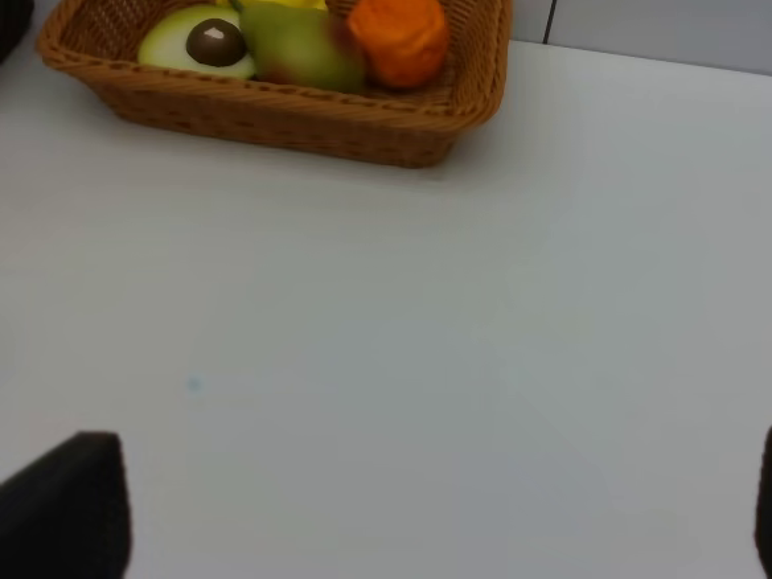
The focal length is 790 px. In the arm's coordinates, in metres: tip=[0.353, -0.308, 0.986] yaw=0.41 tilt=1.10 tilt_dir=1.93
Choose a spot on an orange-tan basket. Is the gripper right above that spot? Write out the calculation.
Orange-tan basket: pixel (266, 118)
Spot straight below the gripper: below the image
Offset right in the image ≈ -0.078 m
Offset up in the image ≈ 0.352 m
Image right, in the arm's axes = (cos(yaw), sin(yaw)) = (cos(0.41), sin(0.41)) = (0.917, 0.399)
Image up, in the arm's axes = (-sin(yaw), cos(yaw)) = (-0.399, 0.917)
Move = offset right · image right + offset up · image up = -0.078 · (0.917, 0.399) + 0.352 · (-0.399, 0.917) = (-0.212, 0.292) m
New position = tip + move = (0.353, -0.308) + (-0.212, 0.292) = (0.141, -0.016) m
Distance to move = √((-0.212)² + 0.292²) = 0.361 m
Lined up (within 0.02 m)? 0.361 ≥ 0.02, so no
